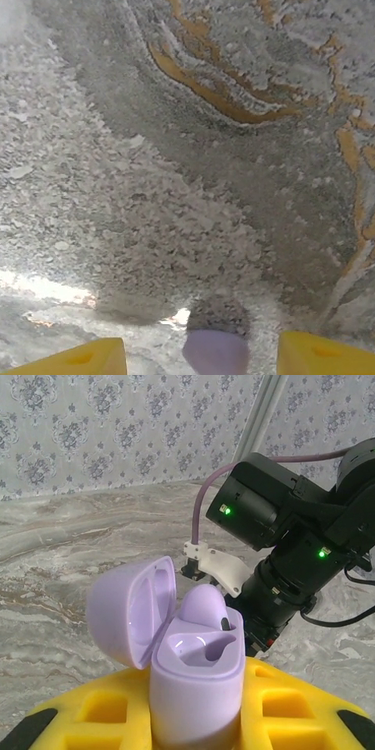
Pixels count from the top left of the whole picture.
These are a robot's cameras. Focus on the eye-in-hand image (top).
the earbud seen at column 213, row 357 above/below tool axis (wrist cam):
0.5cm down
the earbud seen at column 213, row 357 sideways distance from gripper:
0.3cm right
